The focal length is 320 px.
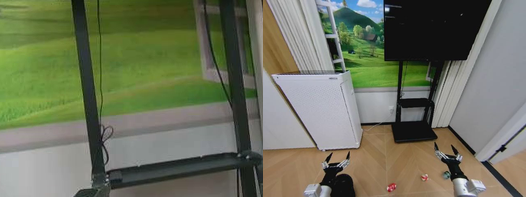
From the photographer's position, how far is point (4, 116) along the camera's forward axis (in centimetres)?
118.0

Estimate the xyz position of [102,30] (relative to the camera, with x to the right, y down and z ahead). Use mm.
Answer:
(-102, -249, 1207)

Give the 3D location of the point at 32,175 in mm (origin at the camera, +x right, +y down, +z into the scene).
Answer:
(-353, 279, 1173)

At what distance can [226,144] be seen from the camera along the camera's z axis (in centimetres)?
120.2

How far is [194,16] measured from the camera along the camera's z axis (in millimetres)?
1221

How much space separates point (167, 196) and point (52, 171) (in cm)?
43.5

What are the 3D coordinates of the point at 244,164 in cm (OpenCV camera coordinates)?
(34.1, 20.0, 91.9)

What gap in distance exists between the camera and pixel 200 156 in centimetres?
113.9

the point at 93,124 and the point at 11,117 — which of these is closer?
the point at 93,124

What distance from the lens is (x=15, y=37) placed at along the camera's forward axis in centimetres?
119.6

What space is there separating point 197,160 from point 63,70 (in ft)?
1.91

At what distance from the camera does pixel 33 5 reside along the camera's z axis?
47.41 inches

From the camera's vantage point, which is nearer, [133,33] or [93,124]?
[93,124]

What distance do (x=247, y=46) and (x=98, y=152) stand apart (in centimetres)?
70.1

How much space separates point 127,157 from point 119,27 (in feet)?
1.60

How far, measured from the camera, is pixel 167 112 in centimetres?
119.9

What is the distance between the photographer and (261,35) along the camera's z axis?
1.10 metres

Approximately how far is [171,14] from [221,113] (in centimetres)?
43.0

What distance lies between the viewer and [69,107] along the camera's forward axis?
1.19 meters

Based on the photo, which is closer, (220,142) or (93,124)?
(93,124)

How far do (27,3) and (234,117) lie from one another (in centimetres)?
85.1
